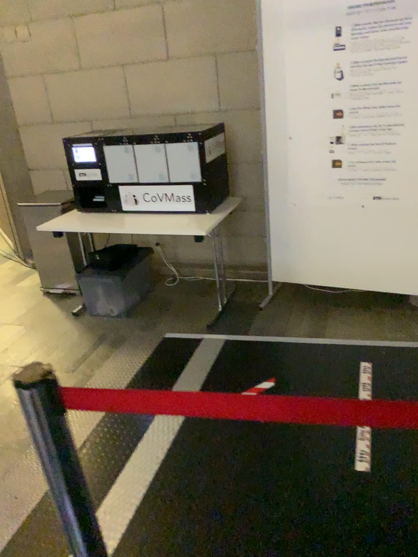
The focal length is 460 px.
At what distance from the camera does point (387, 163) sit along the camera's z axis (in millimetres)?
2666

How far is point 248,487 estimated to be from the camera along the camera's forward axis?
1.75 meters

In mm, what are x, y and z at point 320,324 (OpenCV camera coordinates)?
(709, 328, 2918)

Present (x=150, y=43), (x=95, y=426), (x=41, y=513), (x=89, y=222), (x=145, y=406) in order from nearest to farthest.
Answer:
(x=145, y=406) → (x=41, y=513) → (x=95, y=426) → (x=89, y=222) → (x=150, y=43)

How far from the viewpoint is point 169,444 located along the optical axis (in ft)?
6.61

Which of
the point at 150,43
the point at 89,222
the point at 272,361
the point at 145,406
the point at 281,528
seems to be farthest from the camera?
the point at 150,43

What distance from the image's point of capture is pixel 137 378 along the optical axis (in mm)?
2551

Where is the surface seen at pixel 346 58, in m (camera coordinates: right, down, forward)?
(0.77, -1.19, 2.56)

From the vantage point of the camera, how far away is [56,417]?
838mm

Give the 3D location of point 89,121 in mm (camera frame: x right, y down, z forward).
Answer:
(-1015, -1287, 3936)

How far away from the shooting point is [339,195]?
288 centimetres

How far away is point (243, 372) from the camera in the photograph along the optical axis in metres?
2.41

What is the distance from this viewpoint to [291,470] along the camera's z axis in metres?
1.80

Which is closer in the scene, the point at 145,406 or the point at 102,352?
the point at 145,406

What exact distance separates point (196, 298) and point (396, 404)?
111 inches

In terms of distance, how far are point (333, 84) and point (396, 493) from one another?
211 centimetres

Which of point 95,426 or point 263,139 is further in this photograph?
point 263,139

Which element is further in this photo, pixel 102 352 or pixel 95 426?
pixel 102 352

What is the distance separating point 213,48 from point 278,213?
1.36 meters

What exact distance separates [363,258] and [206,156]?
4.02ft

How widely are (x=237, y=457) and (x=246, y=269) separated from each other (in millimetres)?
2060

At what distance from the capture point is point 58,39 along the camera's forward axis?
374 cm

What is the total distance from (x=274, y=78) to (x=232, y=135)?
0.87m
